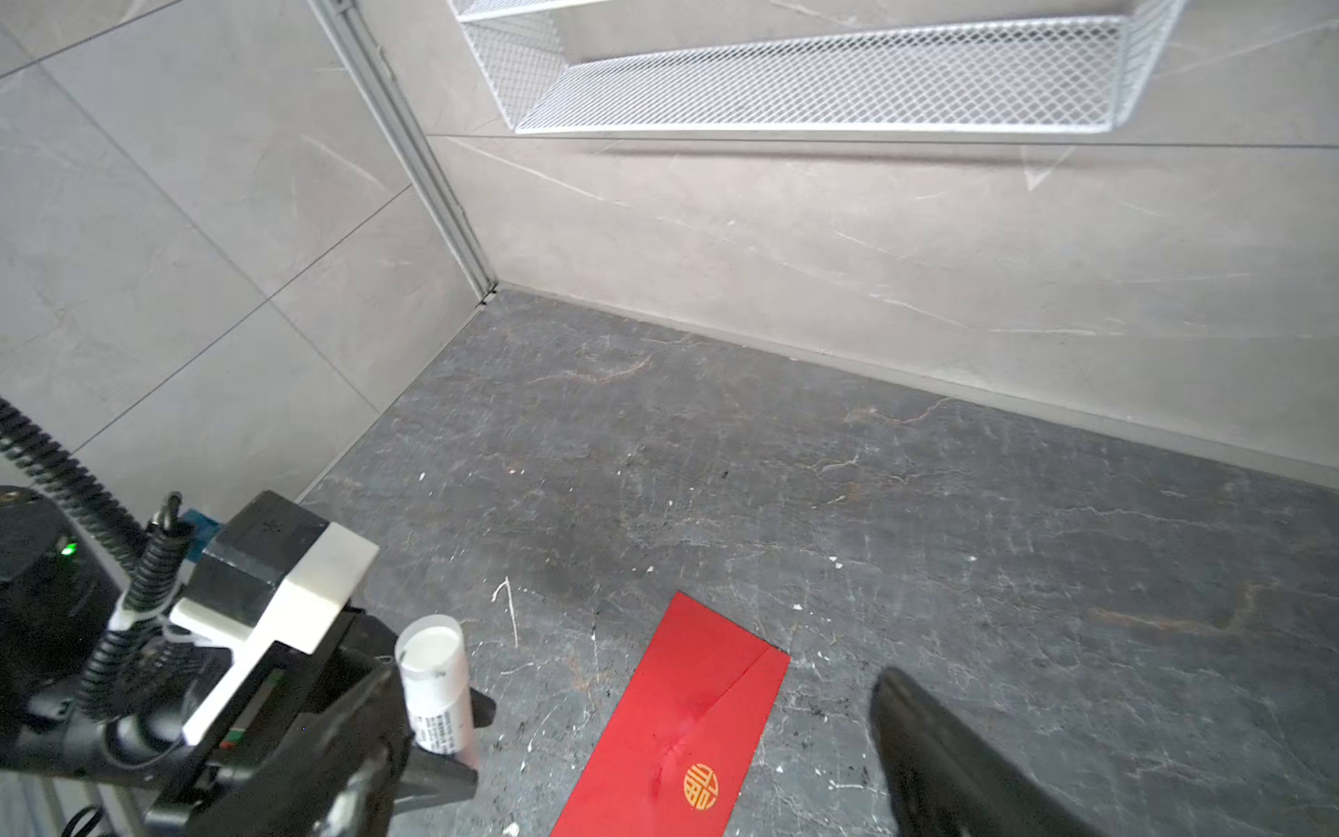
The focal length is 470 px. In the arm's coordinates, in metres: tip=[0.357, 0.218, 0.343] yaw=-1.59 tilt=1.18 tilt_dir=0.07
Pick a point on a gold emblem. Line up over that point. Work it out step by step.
Gold emblem: at (699, 780)
Going straight down, the gripper lands at: (731, 800)
Offset right in the picture ≈ -0.022 m
Offset up in the picture ≈ 0.013 m
Picture right, in the arm's axes = (cos(yaw), sin(yaw)) = (cos(-1.59), sin(-1.59)) = (-0.019, -1.000)
Picture up, in the arm's axes = (-sin(yaw), cos(yaw)) = (1.000, -0.019)
Move = offset right × picture right + offset up × picture up = -0.022 × (-0.019, -1.000) + 0.013 × (1.000, -0.019) = (0.013, 0.022) m
Target = tip + move = (0.357, 0.218) + (0.013, 0.022) = (0.370, 0.240) m
Length of the move = √(0.013² + 0.022²) = 0.026 m
Lined up before the move (within 0.02 m)? 0.026 ≥ 0.02, so no
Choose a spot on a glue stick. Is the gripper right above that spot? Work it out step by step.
Glue stick: at (429, 646)
Going straight down, the gripper lands at: (731, 800)
Offset right in the picture ≈ -0.104 m
Offset up in the picture ≈ 0.037 m
Picture right, in the arm's axes = (cos(yaw), sin(yaw)) = (cos(-1.59), sin(-1.59)) = (-0.019, -1.000)
Picture up, in the arm's axes = (-sin(yaw), cos(yaw)) = (1.000, -0.019)
Move = offset right × picture right + offset up × picture up = -0.104 × (-0.019, -1.000) + 0.037 × (1.000, -0.019) = (0.039, 0.103) m
Target = tip + move = (0.357, 0.218) + (0.039, 0.103) = (0.396, 0.321) m
Length of the move = √(0.039² + 0.103²) = 0.110 m
Lined up (within 0.02 m)? 0.110 ≥ 0.02, so no
